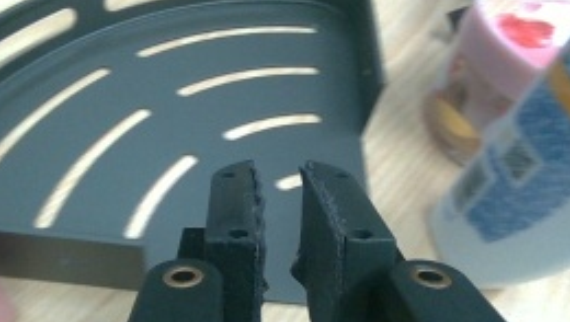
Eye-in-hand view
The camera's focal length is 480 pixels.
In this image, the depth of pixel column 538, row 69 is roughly 22 cm.
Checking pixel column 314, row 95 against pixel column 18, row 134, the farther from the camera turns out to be pixel column 314, row 95.
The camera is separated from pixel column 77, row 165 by 22 cm.
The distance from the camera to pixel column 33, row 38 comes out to 26 cm.
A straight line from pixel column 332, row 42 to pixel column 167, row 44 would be 11 cm long.
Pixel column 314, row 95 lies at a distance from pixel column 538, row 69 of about 11 cm.
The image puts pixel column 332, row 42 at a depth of 32 cm.
